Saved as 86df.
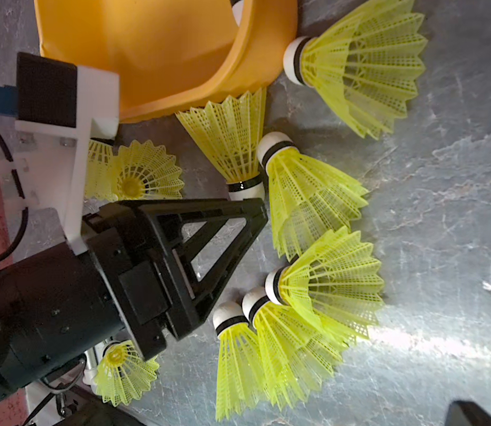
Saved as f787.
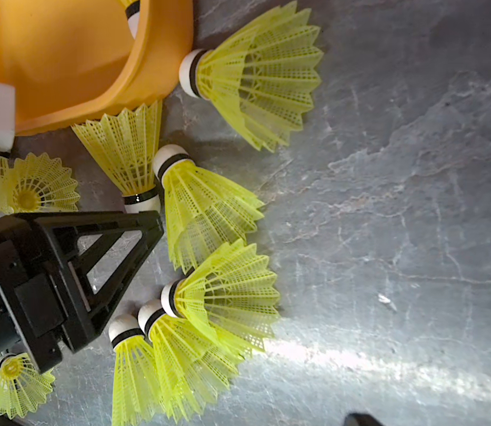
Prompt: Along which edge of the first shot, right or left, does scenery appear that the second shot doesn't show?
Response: Left

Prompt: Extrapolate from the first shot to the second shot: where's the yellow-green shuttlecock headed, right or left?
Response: Left

